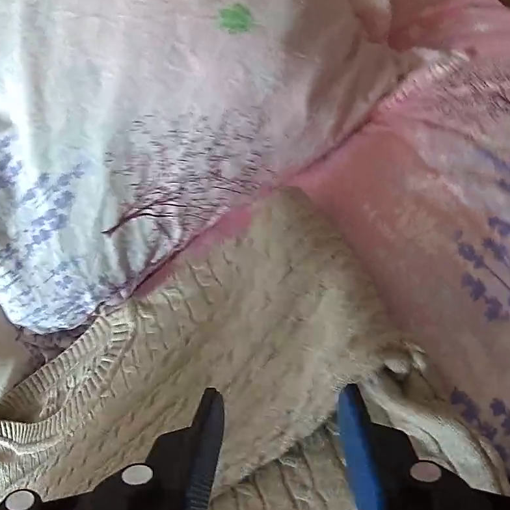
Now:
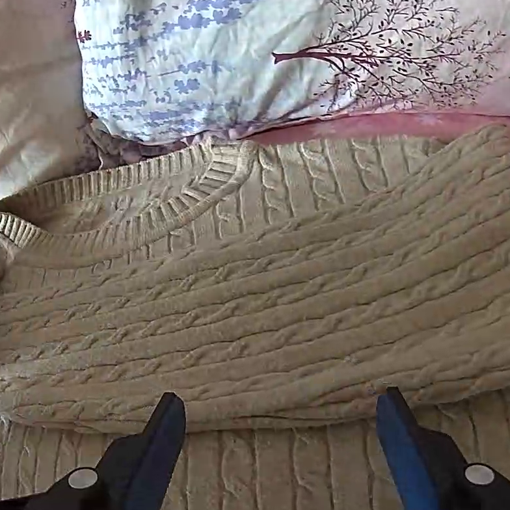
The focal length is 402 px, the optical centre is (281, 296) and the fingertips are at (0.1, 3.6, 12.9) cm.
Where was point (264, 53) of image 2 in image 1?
[97, 235]
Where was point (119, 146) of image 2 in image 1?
[53, 338]
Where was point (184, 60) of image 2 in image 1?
[52, 266]
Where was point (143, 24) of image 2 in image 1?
[13, 252]
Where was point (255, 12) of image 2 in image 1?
[74, 209]
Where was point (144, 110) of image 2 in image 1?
[49, 311]
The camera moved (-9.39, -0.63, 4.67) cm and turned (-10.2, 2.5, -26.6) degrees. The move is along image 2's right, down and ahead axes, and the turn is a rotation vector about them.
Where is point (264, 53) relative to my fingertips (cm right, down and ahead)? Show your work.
Same point in image 1: (97, 235)
Lens distortion: too large to triangulate
Estimated depth ≈ 21.0 cm
Right of the camera ≈ -1.0 cm
Down from the camera ≈ -14.6 cm
Offset = (right, down, depth) − fingertips = (-1.0, -14.6, 21.0) − (0.1, 3.6, 12.9) = (-1.1, -18.2, 8.1) cm
If I closed now, would that point be between the fingertips? no
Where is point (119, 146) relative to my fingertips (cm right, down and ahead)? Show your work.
Same point in image 1: (53, 338)
Lens distortion: too large to triangulate
Estimated depth ≈ 29.2 cm
Right of the camera ≈ -13.2 cm
Down from the camera ≈ -12.2 cm
Offset = (right, down, depth) − fingertips = (-13.2, -12.2, 29.2) − (0.1, 3.6, 12.9) = (-13.3, -15.8, 16.3) cm
If I closed now, would that point be between the fingertips? no
